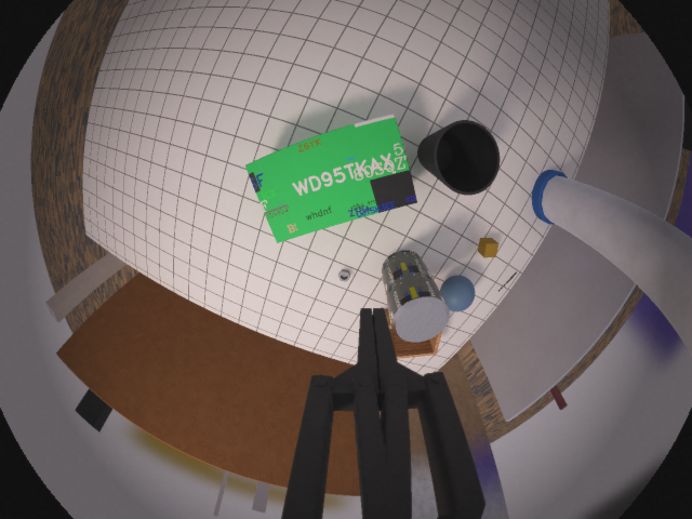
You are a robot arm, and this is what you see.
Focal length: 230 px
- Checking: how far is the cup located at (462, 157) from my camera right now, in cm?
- That's 24.1 cm.
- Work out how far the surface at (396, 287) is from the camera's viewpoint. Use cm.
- About 26.3 cm.
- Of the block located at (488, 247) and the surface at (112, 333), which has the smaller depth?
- The block located at (488, 247) is the nearer one.
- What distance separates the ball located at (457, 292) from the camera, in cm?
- Roughly 30.4 cm from the viewpoint.
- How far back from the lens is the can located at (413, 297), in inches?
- The depth is 9.0 in.
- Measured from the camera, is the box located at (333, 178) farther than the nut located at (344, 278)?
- nope
